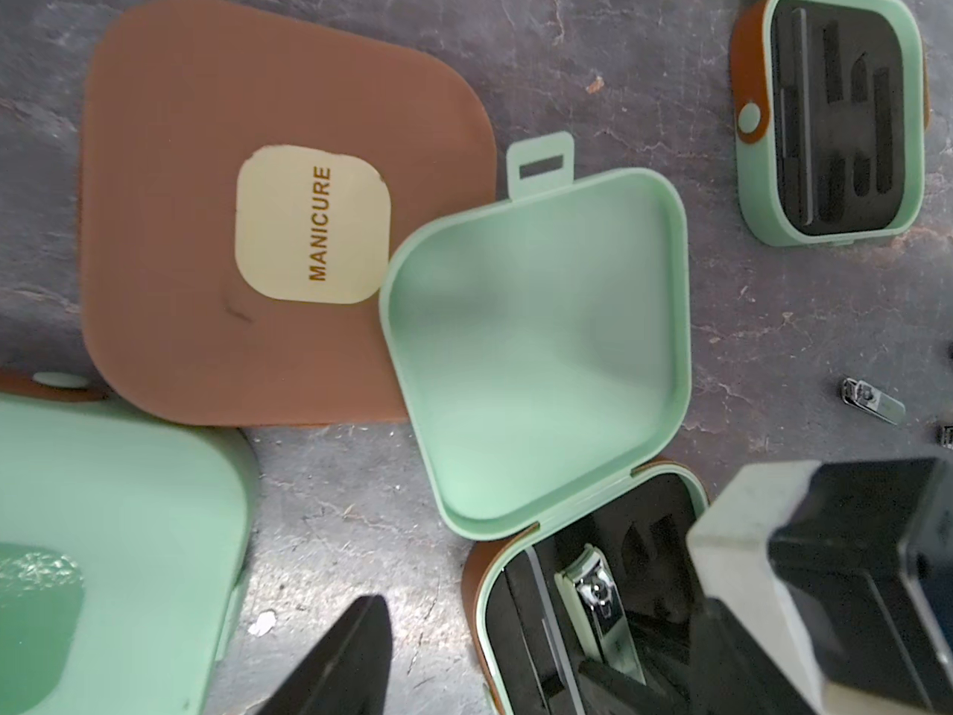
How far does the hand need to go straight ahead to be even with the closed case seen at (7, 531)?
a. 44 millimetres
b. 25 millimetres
b
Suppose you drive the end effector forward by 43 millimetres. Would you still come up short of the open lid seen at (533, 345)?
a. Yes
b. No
a
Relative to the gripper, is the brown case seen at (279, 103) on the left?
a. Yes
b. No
a
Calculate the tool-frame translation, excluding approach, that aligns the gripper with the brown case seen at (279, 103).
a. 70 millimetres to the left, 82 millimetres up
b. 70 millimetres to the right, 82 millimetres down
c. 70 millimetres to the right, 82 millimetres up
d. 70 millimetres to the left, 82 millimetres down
a
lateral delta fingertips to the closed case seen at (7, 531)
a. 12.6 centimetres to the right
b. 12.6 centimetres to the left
b
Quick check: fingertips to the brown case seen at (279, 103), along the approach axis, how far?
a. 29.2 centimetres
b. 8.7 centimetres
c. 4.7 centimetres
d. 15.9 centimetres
b
